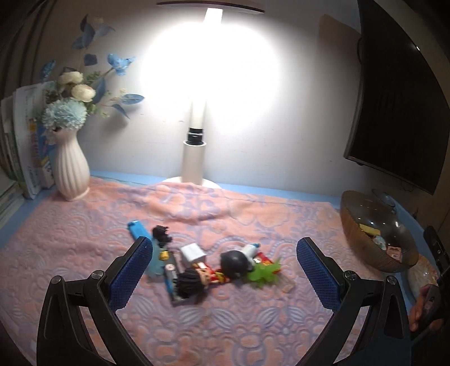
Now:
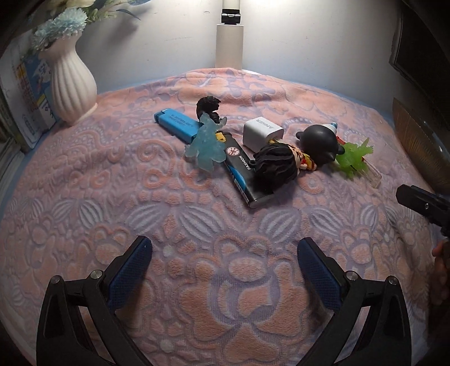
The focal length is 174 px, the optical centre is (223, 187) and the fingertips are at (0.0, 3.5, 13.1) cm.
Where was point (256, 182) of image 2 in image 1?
[178, 290]
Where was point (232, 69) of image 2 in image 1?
[192, 184]
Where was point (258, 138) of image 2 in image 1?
[186, 261]
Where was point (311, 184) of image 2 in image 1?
[220, 293]
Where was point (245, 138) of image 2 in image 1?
[181, 256]
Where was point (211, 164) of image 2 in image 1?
[154, 274]
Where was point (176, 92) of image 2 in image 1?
[146, 204]
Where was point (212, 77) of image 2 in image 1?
[174, 193]
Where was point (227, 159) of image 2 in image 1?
[164, 273]
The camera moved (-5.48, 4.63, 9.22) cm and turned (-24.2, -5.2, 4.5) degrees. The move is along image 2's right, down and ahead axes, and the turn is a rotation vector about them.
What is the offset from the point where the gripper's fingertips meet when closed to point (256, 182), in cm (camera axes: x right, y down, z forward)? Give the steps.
Match in image 1: (178, 290)
Lens distortion: too large to triangulate
Depth by eye ≈ 12.7 cm
Right of the camera = (x − centre x) × depth / focal length = (256 − 223) × 12.7 / 174 = 2.4 cm
Down from the camera = (y − centre y) × depth / focal length = (182 − 187) × 12.7 / 174 = -0.4 cm
From the fingertips = (right, down, depth) − fingertips = (2.4, -0.4, 12.7) − (0.0, 3.5, 13.1) = (2.4, -3.9, -0.4) cm
If I closed now, would that point be between the fingertips? no
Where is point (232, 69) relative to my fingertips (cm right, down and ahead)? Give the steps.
Match in image 1: (192, 184)
Lens distortion: too large to triangulate
Depth by eye ≈ 24.3 cm
Right of the camera ≈ 1.6 cm
Down from the camera ≈ -19.9 cm
From the fingertips = (right, down, depth) − fingertips = (1.6, -19.9, 24.3) − (0.0, 3.5, 13.1) = (1.6, -23.4, 11.2) cm
If I closed now, would that point be between the fingertips? no
